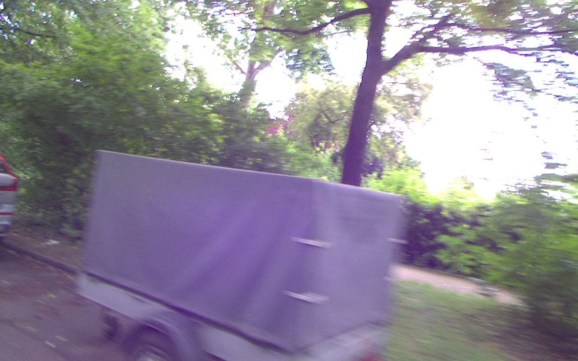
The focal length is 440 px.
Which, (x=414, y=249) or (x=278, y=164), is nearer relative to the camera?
(x=278, y=164)

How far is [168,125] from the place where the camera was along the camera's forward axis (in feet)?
29.0

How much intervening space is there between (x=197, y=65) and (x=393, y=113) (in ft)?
25.0

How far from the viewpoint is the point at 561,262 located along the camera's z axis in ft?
18.2

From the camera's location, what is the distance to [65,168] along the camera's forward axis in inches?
316

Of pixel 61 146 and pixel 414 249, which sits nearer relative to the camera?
pixel 61 146

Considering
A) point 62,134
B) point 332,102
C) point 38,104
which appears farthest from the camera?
point 332,102

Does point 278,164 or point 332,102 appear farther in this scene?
point 332,102

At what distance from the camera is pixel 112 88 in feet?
26.5

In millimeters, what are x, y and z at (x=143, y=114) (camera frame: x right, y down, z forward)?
(-2381, -1048, 7746)

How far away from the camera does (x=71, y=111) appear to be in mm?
7306

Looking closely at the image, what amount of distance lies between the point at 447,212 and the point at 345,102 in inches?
287

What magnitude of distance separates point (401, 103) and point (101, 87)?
1171 centimetres

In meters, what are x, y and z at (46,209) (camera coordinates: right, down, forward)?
(-4.38, 0.52, 8.69)

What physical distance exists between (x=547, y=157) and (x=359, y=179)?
2732 mm

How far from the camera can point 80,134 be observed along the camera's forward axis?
761 cm

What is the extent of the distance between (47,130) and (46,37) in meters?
6.81

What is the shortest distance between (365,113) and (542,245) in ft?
10.5

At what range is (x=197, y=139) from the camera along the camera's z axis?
8.05 meters

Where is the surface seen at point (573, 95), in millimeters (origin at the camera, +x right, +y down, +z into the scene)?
(2324, -672, 3397)

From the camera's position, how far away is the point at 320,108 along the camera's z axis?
60.1 ft

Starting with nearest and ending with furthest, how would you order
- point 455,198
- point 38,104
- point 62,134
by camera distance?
point 62,134
point 38,104
point 455,198

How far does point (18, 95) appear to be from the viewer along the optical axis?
307 inches
